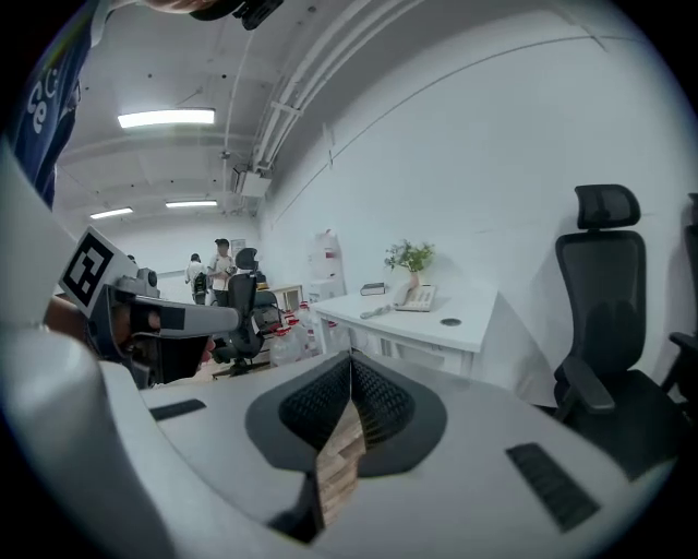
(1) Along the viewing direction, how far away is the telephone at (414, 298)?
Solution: 67.9 cm.
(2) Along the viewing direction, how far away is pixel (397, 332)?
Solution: 50.2 cm.
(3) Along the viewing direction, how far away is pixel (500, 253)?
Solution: 65.8 cm.
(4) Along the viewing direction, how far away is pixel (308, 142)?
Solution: 202.7 cm.
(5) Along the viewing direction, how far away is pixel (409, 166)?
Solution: 98.7 cm.
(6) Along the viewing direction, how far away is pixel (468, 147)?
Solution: 66.6 cm.
